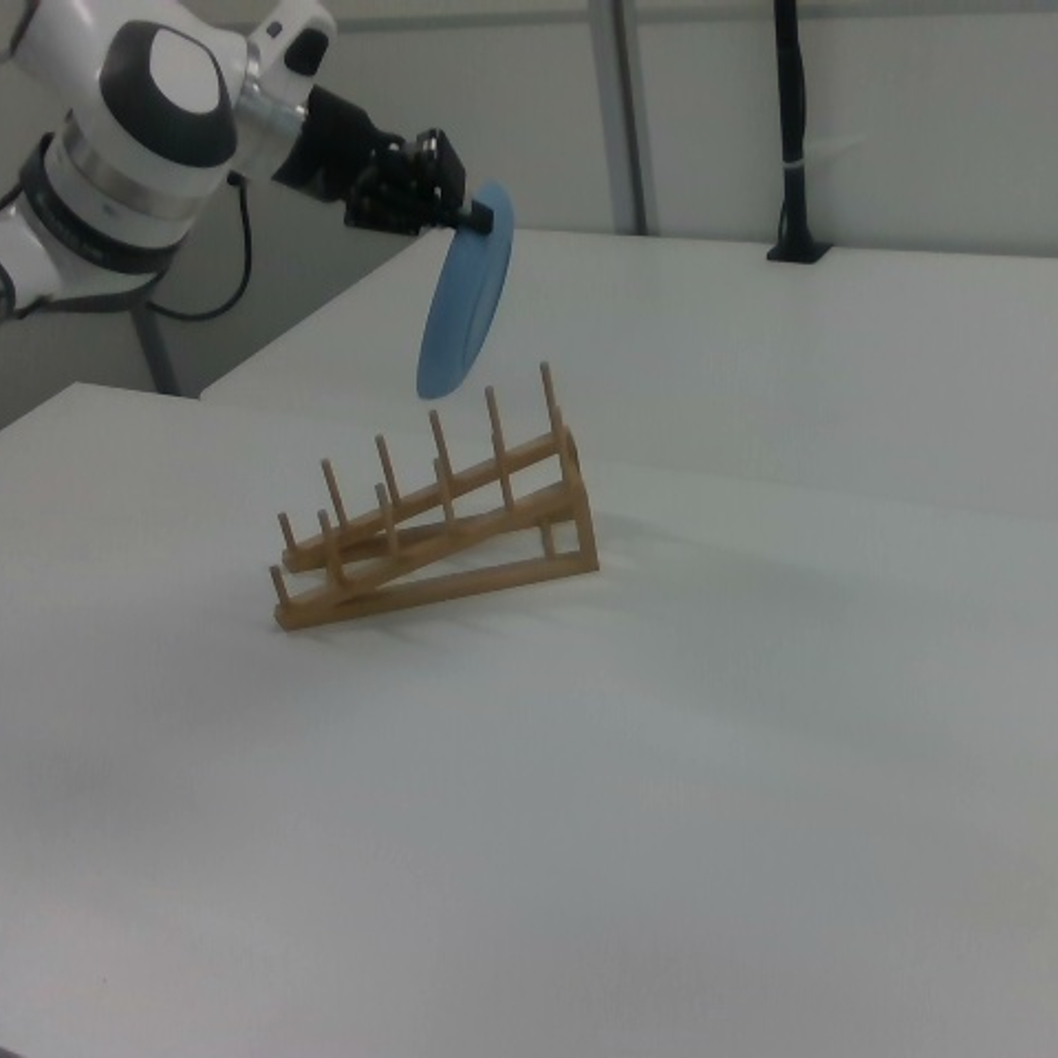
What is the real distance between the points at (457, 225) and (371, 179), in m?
0.086
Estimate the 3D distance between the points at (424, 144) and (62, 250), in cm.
26.9
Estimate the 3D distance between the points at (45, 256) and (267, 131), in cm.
17.6
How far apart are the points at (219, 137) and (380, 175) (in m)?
0.183
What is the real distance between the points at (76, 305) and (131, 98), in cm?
14.8
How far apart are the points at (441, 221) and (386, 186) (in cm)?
6.9
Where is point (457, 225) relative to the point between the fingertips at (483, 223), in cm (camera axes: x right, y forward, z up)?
-2.0, -1.3, -0.5
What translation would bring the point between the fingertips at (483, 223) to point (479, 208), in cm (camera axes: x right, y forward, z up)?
-0.1, -2.4, 0.7
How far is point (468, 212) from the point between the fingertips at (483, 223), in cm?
2.8
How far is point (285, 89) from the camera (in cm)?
91.4
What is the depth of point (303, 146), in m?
0.951
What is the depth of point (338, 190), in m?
0.974
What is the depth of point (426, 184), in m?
1.020
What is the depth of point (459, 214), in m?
1.046
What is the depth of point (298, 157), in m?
0.952
